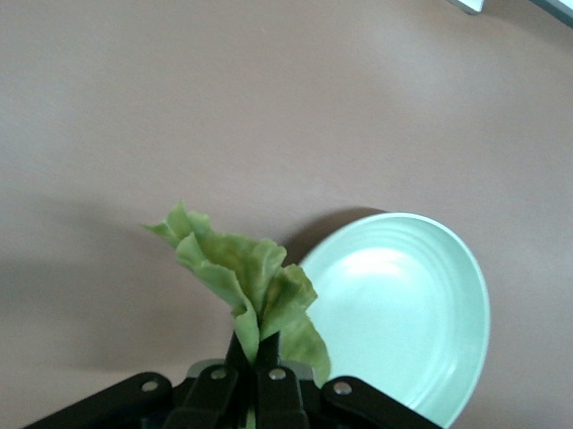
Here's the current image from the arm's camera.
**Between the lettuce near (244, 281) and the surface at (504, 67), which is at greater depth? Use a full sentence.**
Seen from the camera, of the lettuce near (244, 281) and the surface at (504, 67) the further one is the surface at (504, 67).

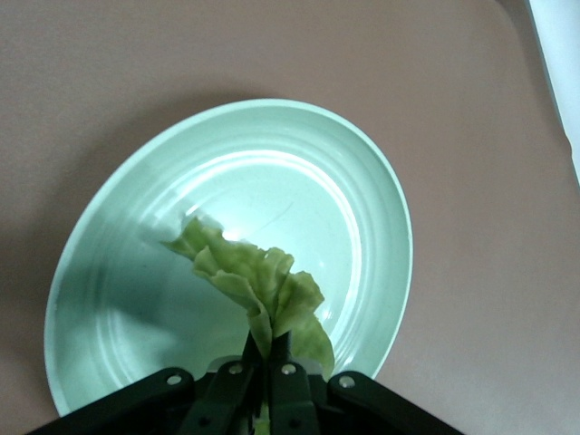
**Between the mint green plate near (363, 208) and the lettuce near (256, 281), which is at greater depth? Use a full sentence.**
Seen from the camera, of the mint green plate near (363, 208) and the lettuce near (256, 281) the further one is the mint green plate.

